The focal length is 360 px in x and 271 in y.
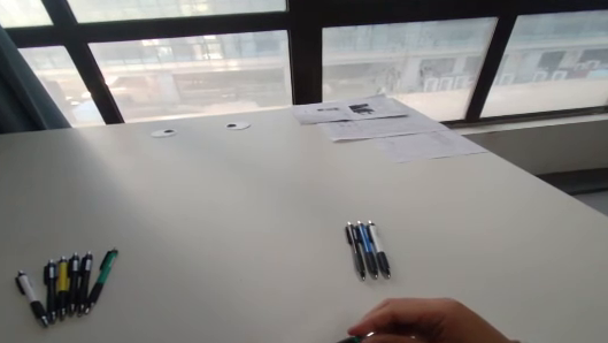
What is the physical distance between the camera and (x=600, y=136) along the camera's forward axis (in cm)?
173.4

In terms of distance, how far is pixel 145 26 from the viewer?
1338 mm

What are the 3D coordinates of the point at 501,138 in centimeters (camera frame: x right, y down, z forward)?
(87.1, -17.7, 168.7)

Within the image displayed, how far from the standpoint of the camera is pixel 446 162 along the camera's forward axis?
0.750 m

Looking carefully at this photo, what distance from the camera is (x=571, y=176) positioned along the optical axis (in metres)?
1.846

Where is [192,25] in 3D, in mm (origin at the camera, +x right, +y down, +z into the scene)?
(-386, -649, 1375)

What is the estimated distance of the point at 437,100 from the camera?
1858 millimetres

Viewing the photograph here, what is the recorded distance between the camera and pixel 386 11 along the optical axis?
1.548m

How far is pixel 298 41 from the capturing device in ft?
4.744

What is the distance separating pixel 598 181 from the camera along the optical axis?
1.844 metres

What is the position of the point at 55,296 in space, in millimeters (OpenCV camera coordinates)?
(-314, 208, 412)

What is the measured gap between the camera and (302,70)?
4.947ft

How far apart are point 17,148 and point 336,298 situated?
3.310 ft
